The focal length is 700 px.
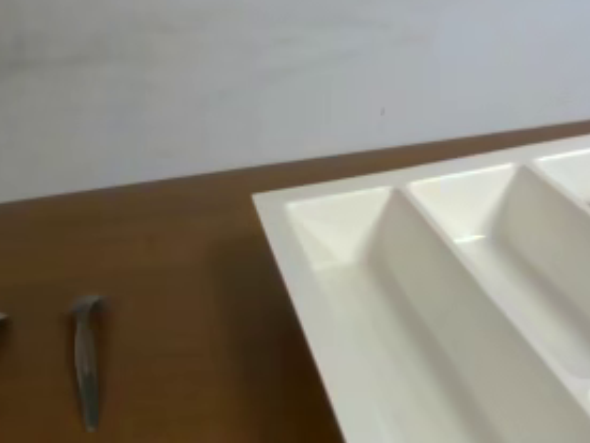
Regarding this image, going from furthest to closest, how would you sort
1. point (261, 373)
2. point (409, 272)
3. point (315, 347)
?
point (409, 272), point (261, 373), point (315, 347)

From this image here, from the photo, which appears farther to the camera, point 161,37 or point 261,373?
point 161,37

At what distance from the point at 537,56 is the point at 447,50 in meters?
0.08

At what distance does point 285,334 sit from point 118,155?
287mm

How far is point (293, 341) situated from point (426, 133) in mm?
310

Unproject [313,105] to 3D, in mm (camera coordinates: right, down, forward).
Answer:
(13, -99, 621)

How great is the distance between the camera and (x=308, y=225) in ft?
1.51

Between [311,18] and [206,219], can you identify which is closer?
[206,219]

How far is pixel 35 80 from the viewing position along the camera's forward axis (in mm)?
576

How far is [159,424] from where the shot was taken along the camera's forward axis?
34.6 centimetres

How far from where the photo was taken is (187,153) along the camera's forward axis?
0.62 m

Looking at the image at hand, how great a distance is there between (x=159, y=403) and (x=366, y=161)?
0.33 metres

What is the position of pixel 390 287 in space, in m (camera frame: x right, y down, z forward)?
(0.058, 0.043, 0.449)

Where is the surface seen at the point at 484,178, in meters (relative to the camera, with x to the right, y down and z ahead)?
(0.119, -0.026, 0.469)

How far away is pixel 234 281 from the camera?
46.5 centimetres

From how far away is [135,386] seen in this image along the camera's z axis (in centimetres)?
37.3

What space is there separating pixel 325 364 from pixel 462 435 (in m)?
0.08

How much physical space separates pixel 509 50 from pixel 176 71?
0.927 ft

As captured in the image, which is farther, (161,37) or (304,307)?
(161,37)

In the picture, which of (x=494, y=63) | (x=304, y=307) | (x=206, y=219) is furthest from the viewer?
(x=494, y=63)

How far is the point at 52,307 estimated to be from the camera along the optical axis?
0.45 m

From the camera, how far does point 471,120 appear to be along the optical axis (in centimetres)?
64.8

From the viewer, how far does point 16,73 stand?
0.57 metres
